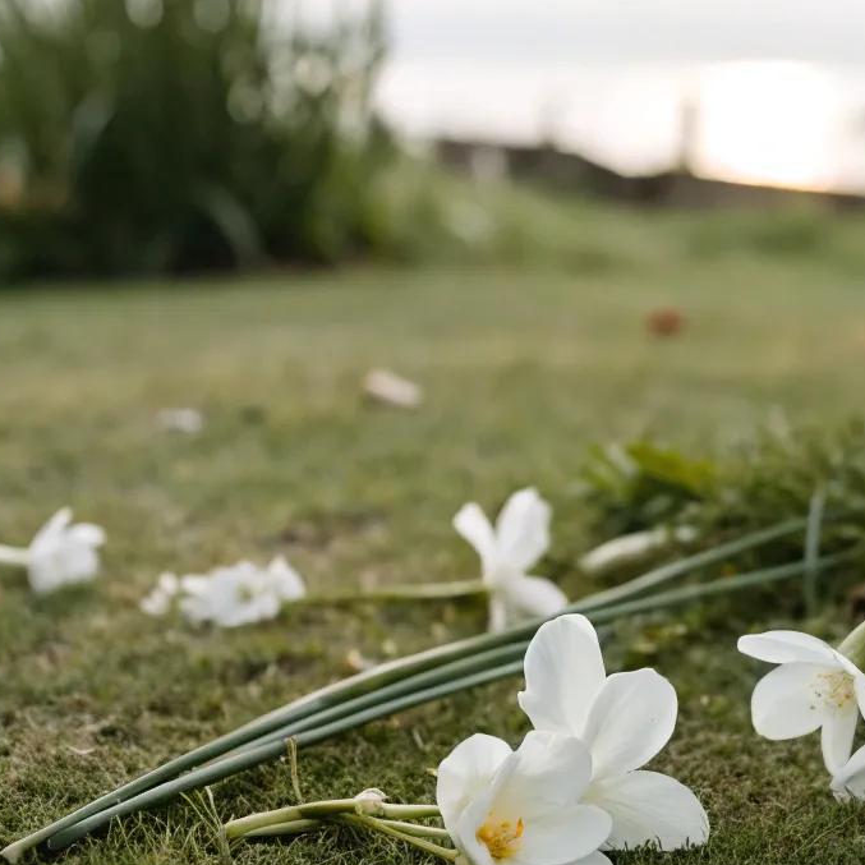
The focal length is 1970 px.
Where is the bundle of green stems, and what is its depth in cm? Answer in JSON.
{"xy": [432, 677], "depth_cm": 58.0}
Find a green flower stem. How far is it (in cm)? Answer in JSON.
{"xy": [367, 689], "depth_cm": 60.0}
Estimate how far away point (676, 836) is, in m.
0.52
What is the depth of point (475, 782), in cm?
49.1
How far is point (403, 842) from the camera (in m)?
0.53
